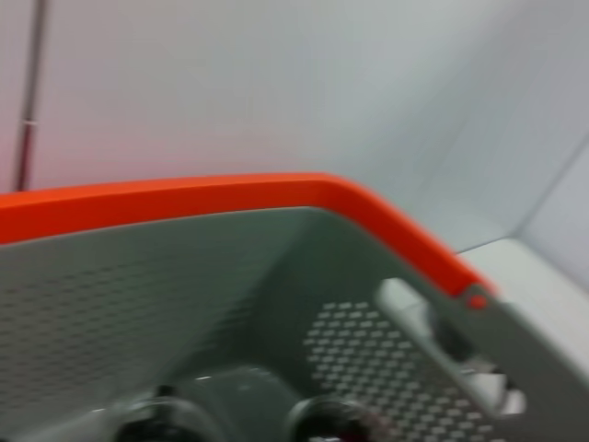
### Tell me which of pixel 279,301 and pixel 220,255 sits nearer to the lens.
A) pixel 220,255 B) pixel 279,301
A) pixel 220,255

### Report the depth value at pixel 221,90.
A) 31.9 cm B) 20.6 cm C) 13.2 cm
A) 31.9 cm

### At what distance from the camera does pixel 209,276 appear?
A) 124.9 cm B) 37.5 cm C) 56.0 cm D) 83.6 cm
B) 37.5 cm

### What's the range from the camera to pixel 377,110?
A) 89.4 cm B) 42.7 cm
B) 42.7 cm

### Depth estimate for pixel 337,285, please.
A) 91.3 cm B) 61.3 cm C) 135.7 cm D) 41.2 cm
D) 41.2 cm

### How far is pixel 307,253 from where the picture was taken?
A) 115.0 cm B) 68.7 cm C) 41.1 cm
C) 41.1 cm

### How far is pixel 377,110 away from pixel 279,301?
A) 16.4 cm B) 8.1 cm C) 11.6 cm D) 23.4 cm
A) 16.4 cm

